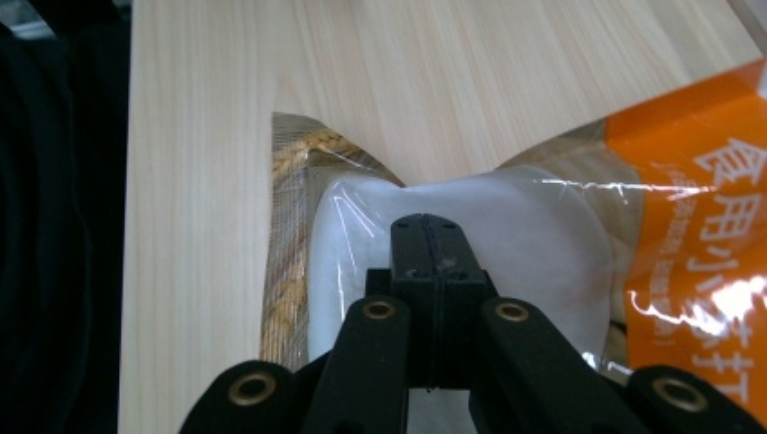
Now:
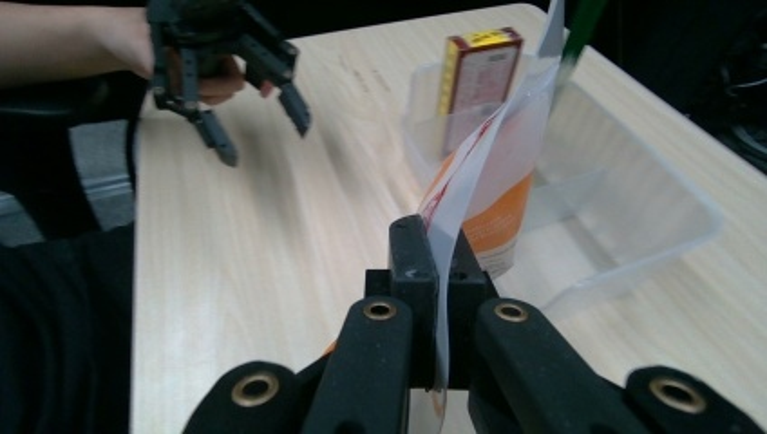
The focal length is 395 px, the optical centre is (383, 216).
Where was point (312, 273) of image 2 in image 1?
[449, 101]
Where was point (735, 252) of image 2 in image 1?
out of view
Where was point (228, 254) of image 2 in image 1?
[291, 53]
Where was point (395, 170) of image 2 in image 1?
out of view
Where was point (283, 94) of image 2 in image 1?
out of view
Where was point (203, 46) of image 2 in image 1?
out of view
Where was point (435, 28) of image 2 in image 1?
out of view
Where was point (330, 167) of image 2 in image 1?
out of view
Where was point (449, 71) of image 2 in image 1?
out of view
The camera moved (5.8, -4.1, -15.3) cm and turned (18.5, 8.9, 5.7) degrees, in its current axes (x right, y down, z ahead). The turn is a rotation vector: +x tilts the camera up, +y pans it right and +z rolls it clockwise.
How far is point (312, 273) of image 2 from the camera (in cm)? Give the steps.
In image 1: (449, 101)
Lens distortion: small
Corrected for the turn = (449, 101) rotated by (-18.5, -8.9, -5.7) degrees = (380, 230)
Parallax in x = 380 - 312 = 68 px
Pixels from centre = 380 - 383 = -3 px
Depth = (focal length * move right - pixels from centre * move ahead) / parallax = (395 * 5.8 - (-3) * (-15.3)) / 68 = (2291 - 45.9) / 68 = 2245.1 / 68 = 33.0 cm
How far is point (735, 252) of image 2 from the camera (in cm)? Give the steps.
In image 1: out of view, so can't triangulate
Depth by eye ~ 34.5 cm
